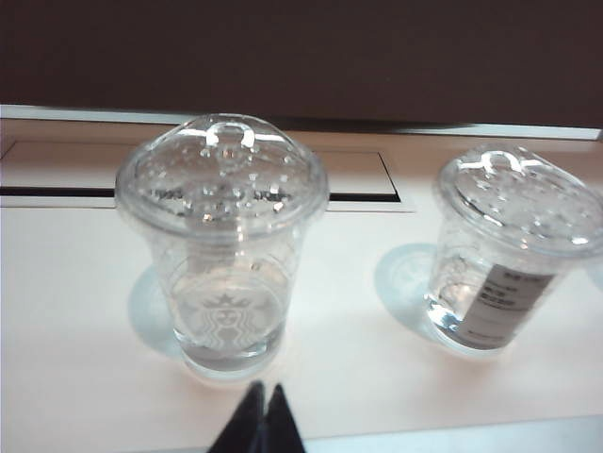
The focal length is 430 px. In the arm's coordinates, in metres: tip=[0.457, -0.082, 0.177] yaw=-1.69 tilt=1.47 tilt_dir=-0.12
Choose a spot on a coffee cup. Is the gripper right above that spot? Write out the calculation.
Coffee cup: at (223, 243)
Spot straight below the gripper: below the image
Offset right in the image ~ -0.026 m
Offset up in the image ~ 0.082 m
Image right, in the arm's axes = (cos(yaw), sin(yaw)) = (cos(-1.69), sin(-1.69)) = (-0.119, -0.993)
Image up, in the arm's axes = (-sin(yaw), cos(yaw)) = (0.993, -0.119)
Move = offset right * image right + offset up * image up = -0.026 * (-0.119, -0.993) + 0.082 * (0.993, -0.119) = (0.085, 0.016) m
New position = tip + move = (0.457, -0.082) + (0.085, 0.016) = (0.542, -0.066) m
Distance to move = sqrt(0.085**2 + 0.016**2) = 0.086 m
Lined up (within 0.02 m)? 0.086 >= 0.02, so no
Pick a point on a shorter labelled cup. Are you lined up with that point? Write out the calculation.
Shorter labelled cup: at (509, 250)
Spot straight below the gripper: below the image
Offset right in the image ~ 0.111 m
Offset up in the image ~ 0.116 m
Image right, in the arm's axes = (cos(yaw), sin(yaw)) = (cos(-1.69), sin(-1.69)) = (-0.119, -0.993)
Image up, in the arm's axes = (-sin(yaw), cos(yaw)) = (0.993, -0.119)
Move = offset right * image right + offset up * image up = 0.111 * (-0.119, -0.993) + 0.116 * (0.993, -0.119) = (0.102, -0.124) m
New position = tip + move = (0.457, -0.082) + (0.102, -0.124) = (0.559, -0.206) m
Distance to move = sqrt(0.102**2 + (-0.124)**2) = 0.161 m
Lined up (within 0.02 m)? 0.161 >= 0.02, so no
